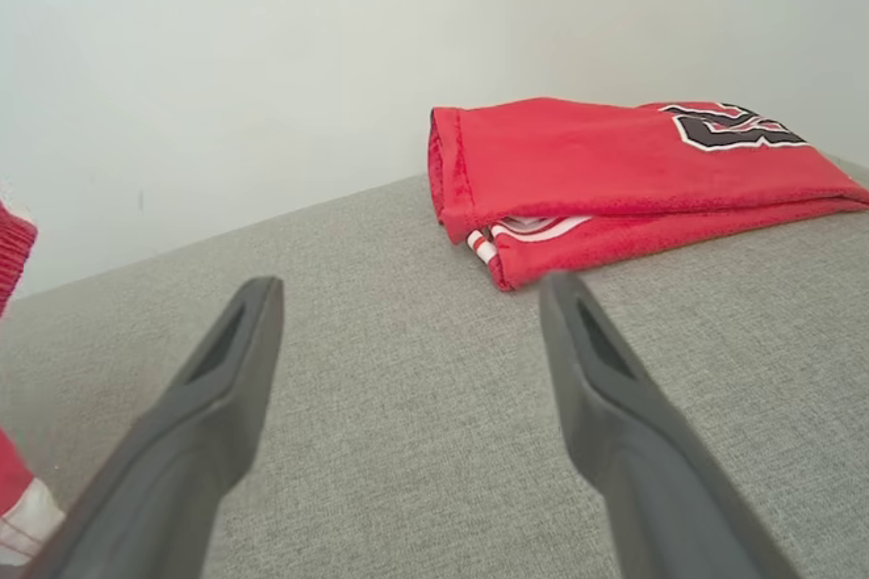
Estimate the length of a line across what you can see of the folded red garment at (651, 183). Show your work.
Actual span ≈ 21.9 cm
Edges: (432, 202), (837, 167)
Span in the image = √((837 - 432)² + (202 - 167)²) = 407 px
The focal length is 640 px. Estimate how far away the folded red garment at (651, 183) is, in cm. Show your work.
Distance = focal length × actual span / span in the image = 640 × 21.9 / 407 = 34.4 cm
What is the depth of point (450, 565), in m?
0.21
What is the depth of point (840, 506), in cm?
19.7
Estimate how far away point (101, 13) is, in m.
0.55
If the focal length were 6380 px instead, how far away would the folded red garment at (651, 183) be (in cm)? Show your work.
Distance = focal length × actual span / span in the image = 6380 × 21.9 / 407 = 343.3 cm
